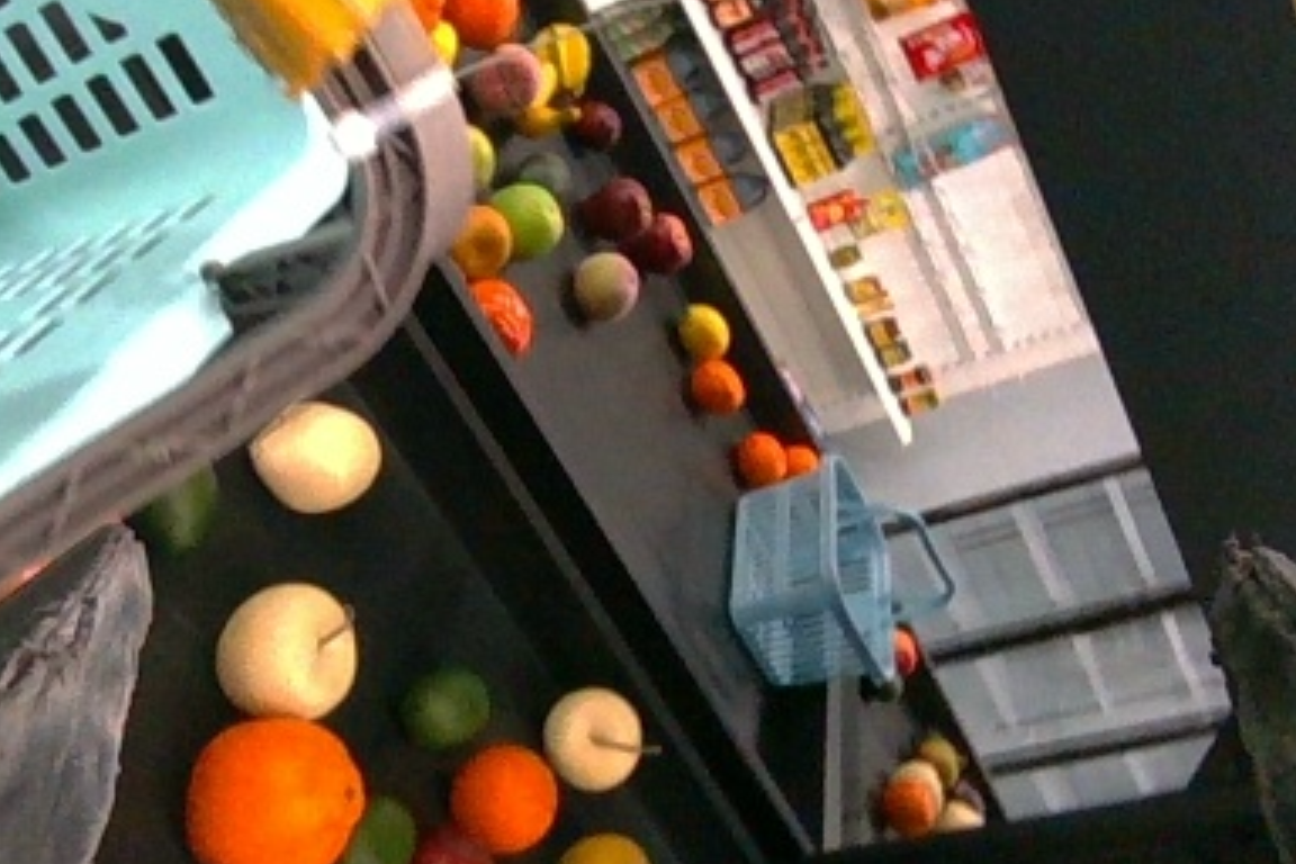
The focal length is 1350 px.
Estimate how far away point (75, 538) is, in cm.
23.8
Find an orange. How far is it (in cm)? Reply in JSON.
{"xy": [278, 788], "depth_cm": 74.5}
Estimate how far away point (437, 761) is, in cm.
100.7
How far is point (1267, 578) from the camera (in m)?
0.10
